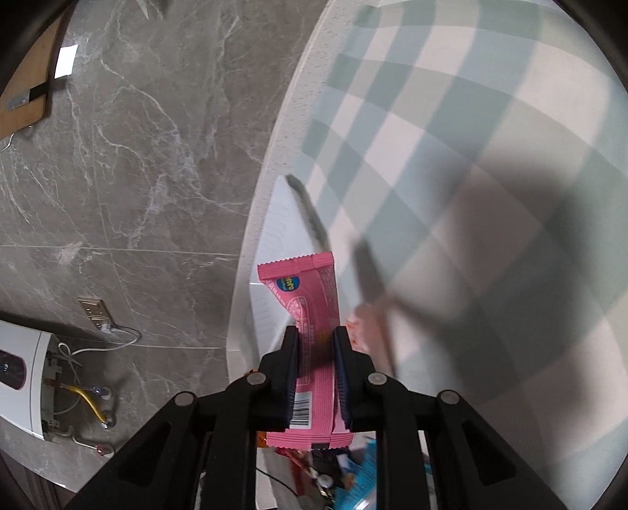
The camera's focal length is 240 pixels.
closest to lens, the spot at (442, 144) or the spot at (361, 448) ... The spot at (442, 144).
less depth (the spot at (238, 274) vs the spot at (387, 197)) ... The spot at (387, 197).
straight-line distance the spot at (238, 274) to the spot at (433, 129) ... 47 centimeters.
range to the spot at (433, 129) ... 13 centimeters.
viewer distance to the spot at (301, 376) ... 11 centimeters.
the spot at (179, 214) depth (from camera) ... 37 centimeters.
range the spot at (361, 448) to the spot at (442, 144) ... 26 centimeters.
